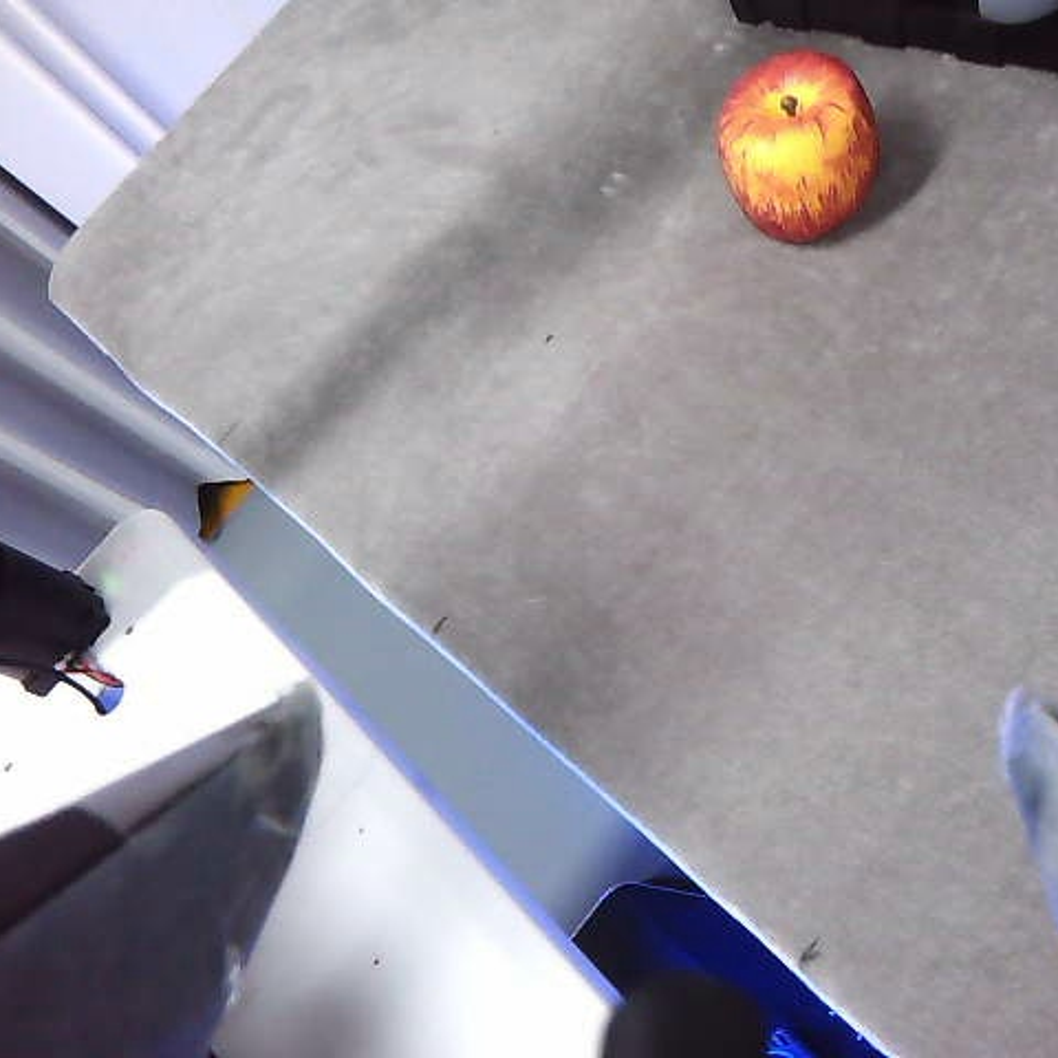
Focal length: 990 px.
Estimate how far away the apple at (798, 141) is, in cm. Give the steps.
Actual span ≈ 7.5 cm
Edge pixels: (760, 65), (839, 223)
Span in the image = √((839 − 760)² + (223 − 65)²) = 177 px
Depth = focal length × actual span / span in the image = 990 × 7.5 / 177 = 41.9 cm
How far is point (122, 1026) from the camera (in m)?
0.090
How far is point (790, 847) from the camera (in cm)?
34.4
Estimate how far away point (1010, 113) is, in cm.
45.0
